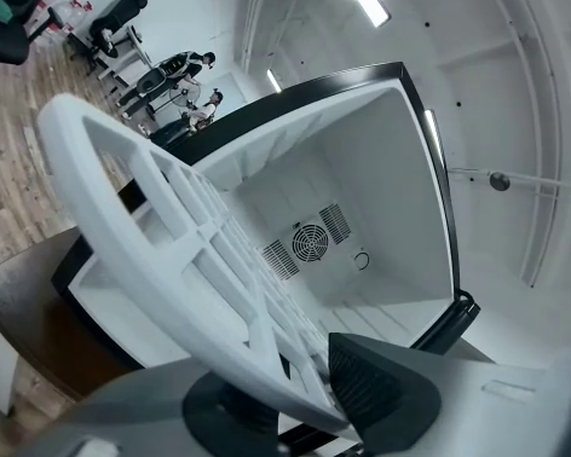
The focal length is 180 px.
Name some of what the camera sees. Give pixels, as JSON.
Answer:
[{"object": "shelf", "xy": [160, 246]}]

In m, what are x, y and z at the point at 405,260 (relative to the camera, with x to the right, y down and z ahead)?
(0.239, 0.061, 0.311)

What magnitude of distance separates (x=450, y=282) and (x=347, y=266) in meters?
0.224

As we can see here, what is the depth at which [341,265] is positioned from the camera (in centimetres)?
40.5

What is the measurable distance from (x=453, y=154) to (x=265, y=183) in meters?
2.299

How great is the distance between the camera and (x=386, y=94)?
6.68 inches

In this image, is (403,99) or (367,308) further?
(367,308)

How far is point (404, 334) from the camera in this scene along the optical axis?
24.5cm

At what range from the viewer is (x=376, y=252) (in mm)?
391

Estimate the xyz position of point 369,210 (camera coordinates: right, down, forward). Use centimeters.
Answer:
(16.8, -3.8, 34.3)

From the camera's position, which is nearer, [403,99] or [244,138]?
[244,138]

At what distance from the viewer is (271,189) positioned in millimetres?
346

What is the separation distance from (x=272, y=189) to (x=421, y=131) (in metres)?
0.257

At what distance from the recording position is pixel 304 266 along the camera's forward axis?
0.386m

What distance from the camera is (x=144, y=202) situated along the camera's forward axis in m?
0.140

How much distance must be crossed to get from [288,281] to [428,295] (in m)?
0.294

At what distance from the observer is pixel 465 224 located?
63.14 inches

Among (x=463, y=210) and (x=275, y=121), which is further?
(x=463, y=210)
